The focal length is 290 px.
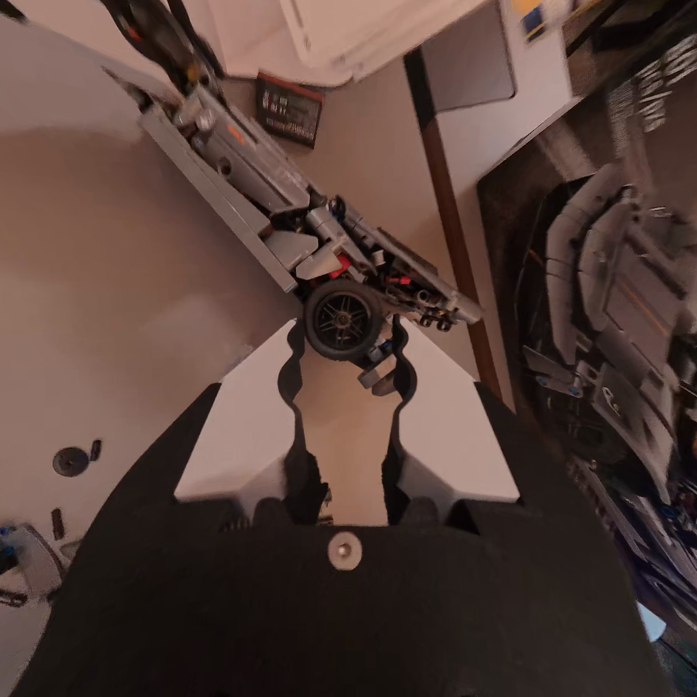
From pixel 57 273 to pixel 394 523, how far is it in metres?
0.371

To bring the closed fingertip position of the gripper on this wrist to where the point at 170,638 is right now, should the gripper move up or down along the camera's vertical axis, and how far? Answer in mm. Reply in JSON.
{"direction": "down", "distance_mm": 55}

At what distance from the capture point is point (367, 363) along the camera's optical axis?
17.5 centimetres

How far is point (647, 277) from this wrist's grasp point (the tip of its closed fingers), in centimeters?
18.4

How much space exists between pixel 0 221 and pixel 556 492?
36.7 cm

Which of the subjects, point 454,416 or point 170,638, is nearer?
point 170,638

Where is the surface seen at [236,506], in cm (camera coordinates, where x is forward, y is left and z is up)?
(6.2, 2.4, -3.4)

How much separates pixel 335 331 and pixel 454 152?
257 mm

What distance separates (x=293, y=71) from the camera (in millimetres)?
251

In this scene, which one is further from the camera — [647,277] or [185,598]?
[647,277]

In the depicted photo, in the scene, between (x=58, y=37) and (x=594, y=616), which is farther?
(x=58, y=37)

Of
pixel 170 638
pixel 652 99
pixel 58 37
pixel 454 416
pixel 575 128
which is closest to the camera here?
pixel 170 638

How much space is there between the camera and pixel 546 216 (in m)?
0.230

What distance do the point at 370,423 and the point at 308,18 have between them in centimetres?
28.0

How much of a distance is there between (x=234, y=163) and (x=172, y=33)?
2.98 inches

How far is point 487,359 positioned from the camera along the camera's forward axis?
314 mm

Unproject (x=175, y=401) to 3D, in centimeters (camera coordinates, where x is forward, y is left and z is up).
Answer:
(25.4, 15.1, -4.6)

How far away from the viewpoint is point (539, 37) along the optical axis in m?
0.144

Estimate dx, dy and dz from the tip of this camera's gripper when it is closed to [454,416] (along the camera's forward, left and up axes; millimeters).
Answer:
(-72, -29, -33)

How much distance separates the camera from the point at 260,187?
5.73 inches

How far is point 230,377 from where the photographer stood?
93 mm

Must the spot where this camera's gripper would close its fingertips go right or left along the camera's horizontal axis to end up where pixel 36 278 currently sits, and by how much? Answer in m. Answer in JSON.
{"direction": "left", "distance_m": 0.243}

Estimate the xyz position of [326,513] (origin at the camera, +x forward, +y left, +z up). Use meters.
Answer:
(0.288, 0.022, -0.163)

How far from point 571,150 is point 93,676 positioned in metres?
0.305

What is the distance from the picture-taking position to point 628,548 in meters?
0.234

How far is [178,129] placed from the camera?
0.141 m

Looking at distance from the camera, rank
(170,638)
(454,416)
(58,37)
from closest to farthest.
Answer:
(170,638), (454,416), (58,37)
